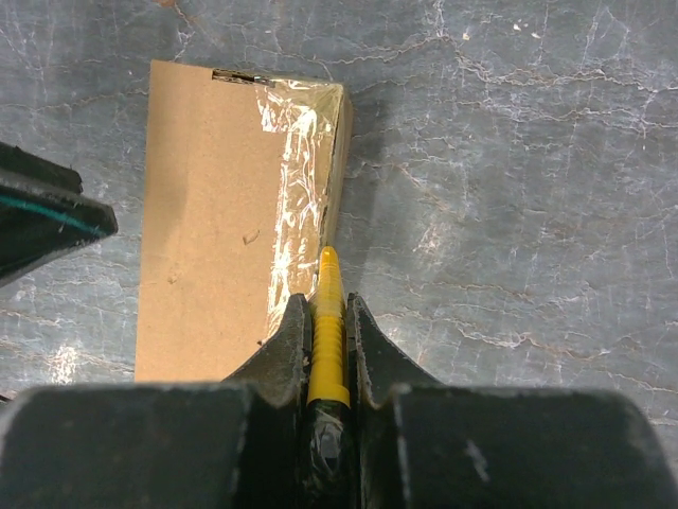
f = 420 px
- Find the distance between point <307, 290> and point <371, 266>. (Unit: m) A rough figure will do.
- 0.06 metres.
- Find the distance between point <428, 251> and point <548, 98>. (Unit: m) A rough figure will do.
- 0.10 metres.
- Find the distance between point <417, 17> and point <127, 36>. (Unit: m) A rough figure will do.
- 0.17 metres.
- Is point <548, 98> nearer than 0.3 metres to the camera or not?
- Yes.
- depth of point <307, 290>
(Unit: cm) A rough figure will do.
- 20 centimetres.
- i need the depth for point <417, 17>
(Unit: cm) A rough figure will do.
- 22 centimetres.
